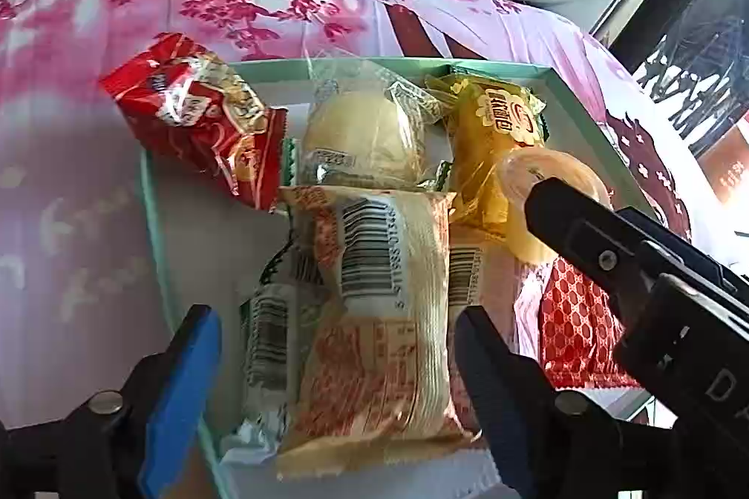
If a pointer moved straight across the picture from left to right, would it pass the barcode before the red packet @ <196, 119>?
no
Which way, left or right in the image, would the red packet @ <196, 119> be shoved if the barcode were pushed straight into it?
left
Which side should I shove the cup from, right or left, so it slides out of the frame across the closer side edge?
left
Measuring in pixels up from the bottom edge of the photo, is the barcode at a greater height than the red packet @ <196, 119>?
no
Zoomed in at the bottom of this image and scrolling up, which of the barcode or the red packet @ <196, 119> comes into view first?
the barcode
